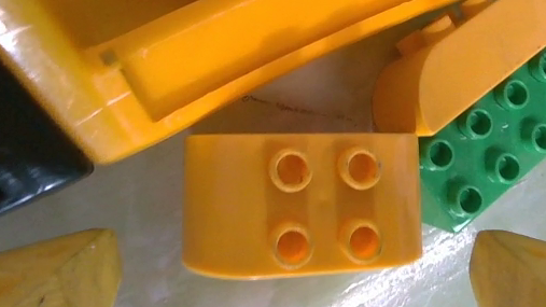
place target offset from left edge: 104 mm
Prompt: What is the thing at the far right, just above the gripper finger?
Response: It's a green toy building brick with round hollow studs on top.

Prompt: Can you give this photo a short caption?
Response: Toy bricks between gripper fingers

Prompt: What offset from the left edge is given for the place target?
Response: The place target's offset from the left edge is 104 mm.

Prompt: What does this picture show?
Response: A close-up view from a gripper shows orange and green toy building bricks on a pale surface, next to a larger yellow-orange plastic object and something black.

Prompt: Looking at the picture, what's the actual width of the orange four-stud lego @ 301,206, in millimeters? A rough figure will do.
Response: Roughly 31 mm

